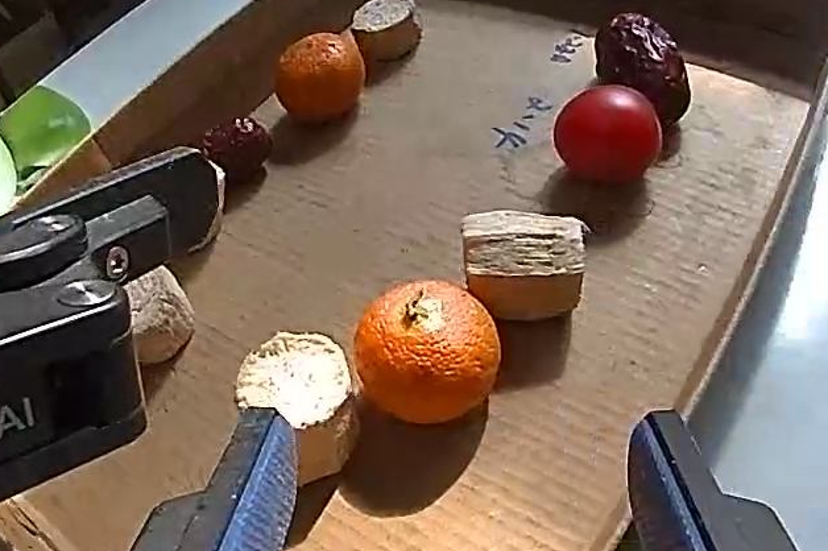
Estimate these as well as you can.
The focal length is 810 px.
What's the depth to the beige chunk at (524, 265)? Use cm.
20.3
I want to know how far the orange at (421, 343) is from the camera. Use cm.
18.4
What width must the gripper clear to close on the orange at (421, 343)? Use cm.
3.5
How wide do my fingers need to spread to hold the beige chunk at (524, 265)? Use cm.
3.1
